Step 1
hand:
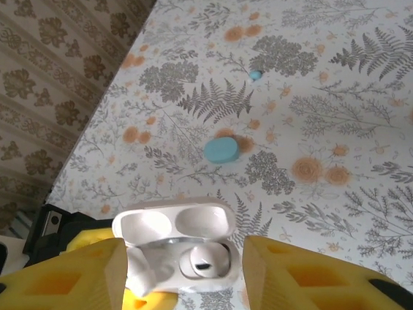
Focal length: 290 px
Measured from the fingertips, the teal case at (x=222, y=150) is 39 cm away.
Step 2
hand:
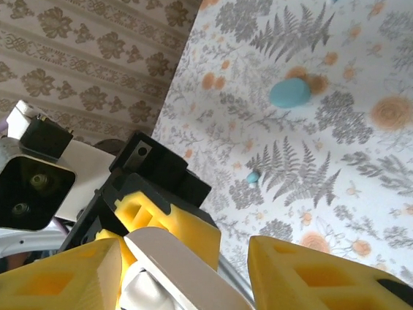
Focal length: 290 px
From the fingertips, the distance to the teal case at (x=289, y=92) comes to 38 cm.
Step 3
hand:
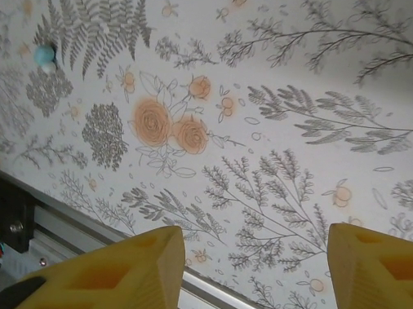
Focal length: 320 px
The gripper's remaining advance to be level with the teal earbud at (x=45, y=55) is 23 cm.
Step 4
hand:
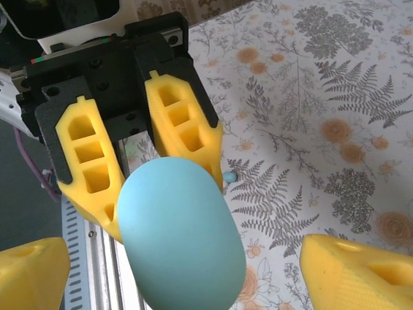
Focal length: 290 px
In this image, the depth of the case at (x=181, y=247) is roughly 9 cm.
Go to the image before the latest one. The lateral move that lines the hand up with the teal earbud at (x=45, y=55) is 20 cm left.
